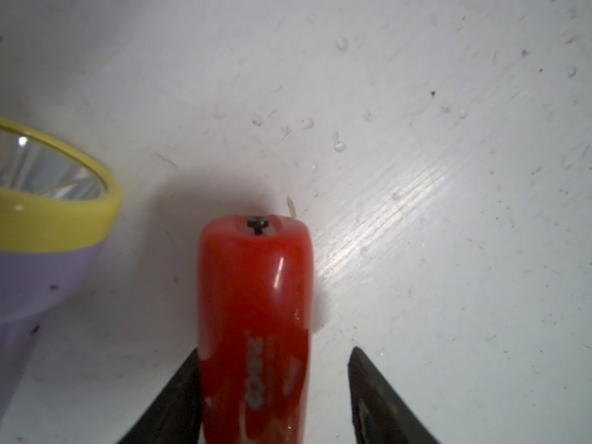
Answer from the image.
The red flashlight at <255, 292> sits 6.7cm from the camera.
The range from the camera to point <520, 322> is 13.7cm.
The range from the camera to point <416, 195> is 10.6cm.
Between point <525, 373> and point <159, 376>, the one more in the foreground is point <159, 376>.
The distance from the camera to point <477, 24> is 9.5cm.
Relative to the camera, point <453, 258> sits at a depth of 11.8cm.
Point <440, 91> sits 9.8cm from the camera.
